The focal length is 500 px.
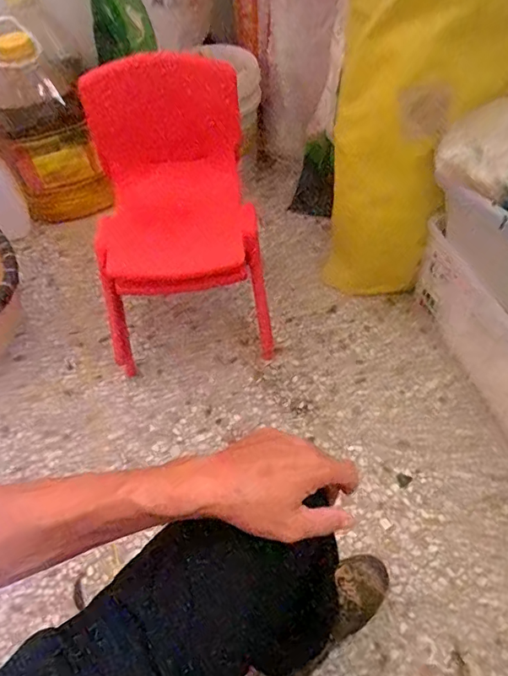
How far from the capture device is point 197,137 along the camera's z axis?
0.918 meters

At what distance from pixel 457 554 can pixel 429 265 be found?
55.9cm

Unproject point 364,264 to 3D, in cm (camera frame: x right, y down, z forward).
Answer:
(27.5, -18.4, 124.8)

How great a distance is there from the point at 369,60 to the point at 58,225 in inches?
40.09

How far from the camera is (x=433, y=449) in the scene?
98.2 cm

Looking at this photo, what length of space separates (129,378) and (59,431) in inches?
7.21

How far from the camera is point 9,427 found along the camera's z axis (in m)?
1.093

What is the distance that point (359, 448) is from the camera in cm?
99.2

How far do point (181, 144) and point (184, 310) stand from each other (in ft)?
1.472

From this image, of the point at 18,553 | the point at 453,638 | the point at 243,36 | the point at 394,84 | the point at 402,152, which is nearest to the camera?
the point at 18,553

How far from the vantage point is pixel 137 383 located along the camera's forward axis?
3.698ft

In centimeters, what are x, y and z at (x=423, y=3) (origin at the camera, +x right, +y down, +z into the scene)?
(24.9, -49.2, 73.6)

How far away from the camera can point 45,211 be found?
1.492 metres

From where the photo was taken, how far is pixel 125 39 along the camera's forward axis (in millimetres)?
1370

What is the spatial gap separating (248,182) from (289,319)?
54.6 centimetres

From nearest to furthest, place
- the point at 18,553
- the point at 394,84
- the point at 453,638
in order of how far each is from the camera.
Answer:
the point at 18,553 → the point at 453,638 → the point at 394,84

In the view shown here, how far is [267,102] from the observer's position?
56.42 inches

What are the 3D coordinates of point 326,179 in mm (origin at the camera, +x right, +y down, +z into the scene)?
(200, -438, 1386)

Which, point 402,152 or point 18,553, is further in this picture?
point 402,152

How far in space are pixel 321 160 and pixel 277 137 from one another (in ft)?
0.624

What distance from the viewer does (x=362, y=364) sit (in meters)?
1.108

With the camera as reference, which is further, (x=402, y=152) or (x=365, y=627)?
(x=402, y=152)

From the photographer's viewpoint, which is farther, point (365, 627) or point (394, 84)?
point (394, 84)
